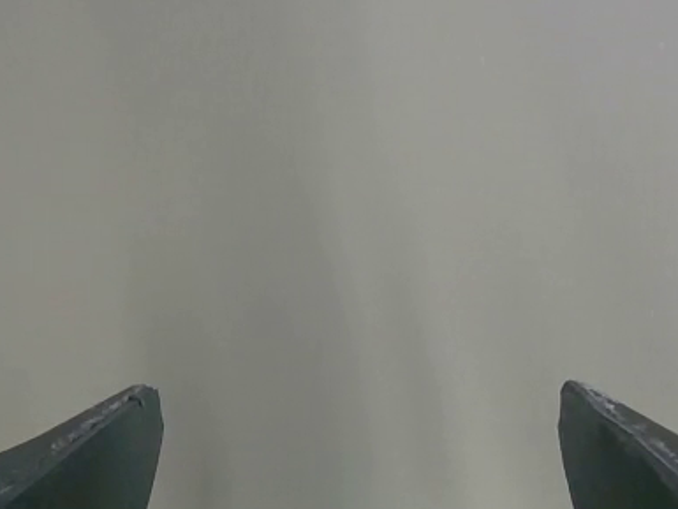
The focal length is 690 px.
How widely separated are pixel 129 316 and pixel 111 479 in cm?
27.3

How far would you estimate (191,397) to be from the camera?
36.4cm

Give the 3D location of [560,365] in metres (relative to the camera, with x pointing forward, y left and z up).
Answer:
(0.364, -0.119, -0.060)

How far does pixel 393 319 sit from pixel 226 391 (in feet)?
0.322

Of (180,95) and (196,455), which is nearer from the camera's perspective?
(196,455)

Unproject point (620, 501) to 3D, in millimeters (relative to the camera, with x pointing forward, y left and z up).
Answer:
(109, -46, -40)

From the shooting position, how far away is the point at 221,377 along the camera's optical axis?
367 millimetres

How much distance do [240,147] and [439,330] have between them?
159 millimetres

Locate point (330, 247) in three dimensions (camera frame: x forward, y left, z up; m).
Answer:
(0.391, 0.005, 0.003)

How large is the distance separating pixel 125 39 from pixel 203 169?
0.344 ft

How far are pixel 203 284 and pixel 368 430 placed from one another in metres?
0.122

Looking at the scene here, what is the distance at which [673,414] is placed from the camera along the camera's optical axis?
353 millimetres

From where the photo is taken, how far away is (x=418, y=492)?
0.344m

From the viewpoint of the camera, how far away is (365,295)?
0.381m

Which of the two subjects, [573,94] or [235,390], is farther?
[573,94]

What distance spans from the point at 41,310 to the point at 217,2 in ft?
0.721

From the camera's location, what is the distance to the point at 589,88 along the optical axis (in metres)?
0.421

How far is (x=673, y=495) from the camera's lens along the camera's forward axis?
0.295 ft

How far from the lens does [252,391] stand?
36.4cm

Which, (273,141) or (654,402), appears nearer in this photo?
(654,402)

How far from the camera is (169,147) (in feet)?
1.362
